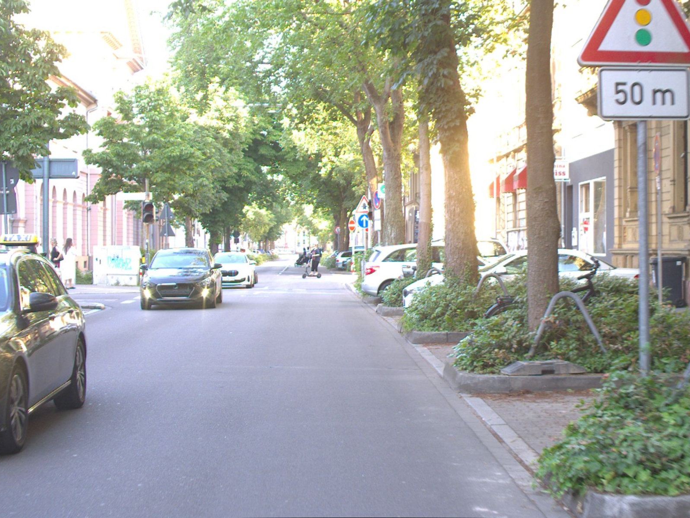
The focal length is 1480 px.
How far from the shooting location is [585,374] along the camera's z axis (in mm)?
14893

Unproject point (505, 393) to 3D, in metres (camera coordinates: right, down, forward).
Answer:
(1.61, 1.33, 14.75)

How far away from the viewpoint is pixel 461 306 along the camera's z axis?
22530 millimetres

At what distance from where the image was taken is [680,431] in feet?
27.9

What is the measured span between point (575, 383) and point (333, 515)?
6.78 metres

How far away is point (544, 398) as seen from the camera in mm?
14647

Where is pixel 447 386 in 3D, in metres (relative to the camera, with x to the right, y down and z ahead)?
(1.10, 1.37, 15.96)

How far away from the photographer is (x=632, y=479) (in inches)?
309

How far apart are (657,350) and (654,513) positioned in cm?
797

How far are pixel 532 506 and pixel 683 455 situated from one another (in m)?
1.17

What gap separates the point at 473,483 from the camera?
31.2 ft

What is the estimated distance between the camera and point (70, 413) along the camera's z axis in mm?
13413

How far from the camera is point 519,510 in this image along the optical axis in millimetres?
8577

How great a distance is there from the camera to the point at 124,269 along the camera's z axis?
2216 inches

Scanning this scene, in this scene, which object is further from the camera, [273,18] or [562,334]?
[273,18]

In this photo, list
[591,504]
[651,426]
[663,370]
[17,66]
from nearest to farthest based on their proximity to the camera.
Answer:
[591,504] < [651,426] < [663,370] < [17,66]

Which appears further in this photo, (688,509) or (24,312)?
(24,312)

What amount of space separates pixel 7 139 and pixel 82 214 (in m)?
45.3

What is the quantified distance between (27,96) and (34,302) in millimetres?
18066

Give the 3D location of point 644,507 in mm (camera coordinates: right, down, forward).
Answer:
(1540, 1271, 7591)

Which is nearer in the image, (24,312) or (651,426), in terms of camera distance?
(651,426)

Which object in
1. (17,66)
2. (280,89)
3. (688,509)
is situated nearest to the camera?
(688,509)

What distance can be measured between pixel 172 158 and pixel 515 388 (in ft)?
144
